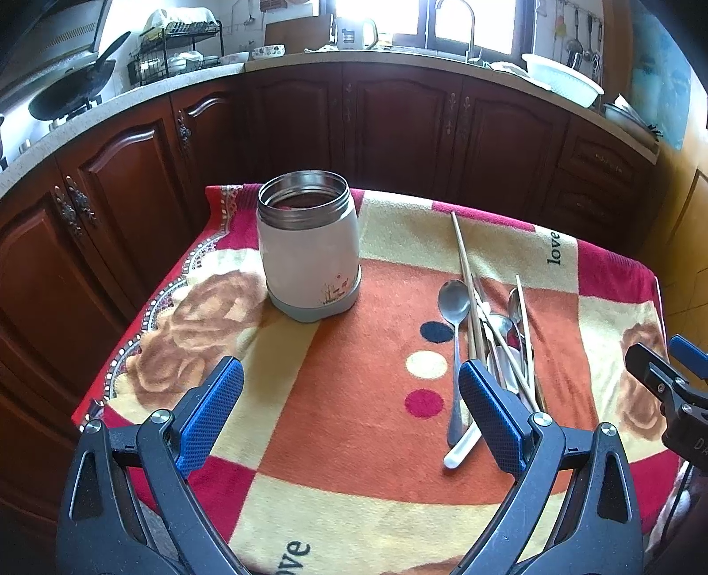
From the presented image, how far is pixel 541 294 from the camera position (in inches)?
12.03

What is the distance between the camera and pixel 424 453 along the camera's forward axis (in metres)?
0.195

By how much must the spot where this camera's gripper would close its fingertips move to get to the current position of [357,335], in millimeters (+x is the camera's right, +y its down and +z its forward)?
(7, 12, 146)

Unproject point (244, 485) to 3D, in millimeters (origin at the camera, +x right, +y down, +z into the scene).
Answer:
(-87, 162, 171)

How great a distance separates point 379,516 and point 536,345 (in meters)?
0.249

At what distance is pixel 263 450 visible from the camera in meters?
0.194

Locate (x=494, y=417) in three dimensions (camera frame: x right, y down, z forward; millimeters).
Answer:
(49, 44, 77)

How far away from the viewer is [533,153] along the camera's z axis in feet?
2.415

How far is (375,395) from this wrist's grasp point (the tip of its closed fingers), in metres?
0.121

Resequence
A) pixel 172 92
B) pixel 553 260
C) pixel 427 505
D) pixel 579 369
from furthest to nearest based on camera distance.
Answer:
1. pixel 172 92
2. pixel 553 260
3. pixel 579 369
4. pixel 427 505

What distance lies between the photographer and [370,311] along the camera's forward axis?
0.298m

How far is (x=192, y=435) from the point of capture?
6.6 cm

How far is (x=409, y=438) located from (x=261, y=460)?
12.7 centimetres

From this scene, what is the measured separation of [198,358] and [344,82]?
0.953 meters

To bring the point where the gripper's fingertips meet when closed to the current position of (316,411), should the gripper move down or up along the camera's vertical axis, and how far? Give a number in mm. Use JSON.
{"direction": "down", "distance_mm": 71}

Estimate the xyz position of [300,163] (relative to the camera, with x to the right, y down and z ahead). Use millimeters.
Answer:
(-210, -527, 1039)

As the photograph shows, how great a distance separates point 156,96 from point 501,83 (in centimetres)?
104.3

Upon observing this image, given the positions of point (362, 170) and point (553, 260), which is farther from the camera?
point (362, 170)

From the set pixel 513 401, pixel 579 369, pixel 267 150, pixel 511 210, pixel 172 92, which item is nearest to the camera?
pixel 513 401

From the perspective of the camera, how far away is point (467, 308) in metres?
0.283

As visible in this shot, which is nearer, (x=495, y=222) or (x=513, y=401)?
(x=513, y=401)

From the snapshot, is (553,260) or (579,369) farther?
(553,260)

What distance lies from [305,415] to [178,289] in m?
0.248

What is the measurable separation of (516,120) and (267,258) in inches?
37.63

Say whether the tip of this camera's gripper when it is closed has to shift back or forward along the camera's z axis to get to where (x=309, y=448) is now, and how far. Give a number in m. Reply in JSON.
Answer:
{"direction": "forward", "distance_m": 0.068}

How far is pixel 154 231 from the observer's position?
2.155ft

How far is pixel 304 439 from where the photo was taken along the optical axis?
204 millimetres
